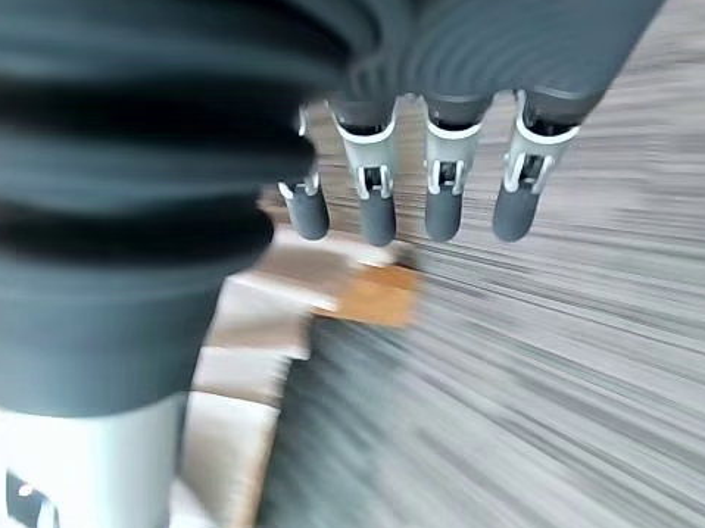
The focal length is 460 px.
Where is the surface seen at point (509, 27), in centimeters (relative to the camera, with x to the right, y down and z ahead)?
(2.3, -3.5, 7.2)

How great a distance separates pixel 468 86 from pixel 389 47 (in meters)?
0.017

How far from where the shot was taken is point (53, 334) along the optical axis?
7.2 centimetres

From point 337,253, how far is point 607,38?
0.747 meters

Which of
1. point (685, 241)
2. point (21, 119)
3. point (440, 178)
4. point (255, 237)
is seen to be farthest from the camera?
point (685, 241)

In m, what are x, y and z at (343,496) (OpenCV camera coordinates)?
(-0.021, 0.534, 1.021)

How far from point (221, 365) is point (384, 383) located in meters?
0.363

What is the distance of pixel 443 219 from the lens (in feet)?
0.522

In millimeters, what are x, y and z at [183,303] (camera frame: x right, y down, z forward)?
(-28, 7, 77)

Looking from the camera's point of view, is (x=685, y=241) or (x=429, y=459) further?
(x=429, y=459)

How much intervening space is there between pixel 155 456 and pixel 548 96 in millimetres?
117

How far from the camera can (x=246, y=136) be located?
6.5cm

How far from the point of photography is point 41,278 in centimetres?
6.4

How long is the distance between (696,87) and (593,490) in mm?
509

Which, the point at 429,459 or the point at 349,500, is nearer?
the point at 429,459

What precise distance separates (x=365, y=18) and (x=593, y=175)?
67.4 cm

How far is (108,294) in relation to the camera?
0.222 ft

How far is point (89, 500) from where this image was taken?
0.301 ft

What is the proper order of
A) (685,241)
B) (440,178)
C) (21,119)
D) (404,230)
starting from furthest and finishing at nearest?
(404,230), (685,241), (440,178), (21,119)

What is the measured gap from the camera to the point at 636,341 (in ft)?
1.830

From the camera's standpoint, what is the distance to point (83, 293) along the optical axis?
0.066 m

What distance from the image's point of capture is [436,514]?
0.784 m

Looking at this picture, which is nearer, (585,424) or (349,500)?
(585,424)
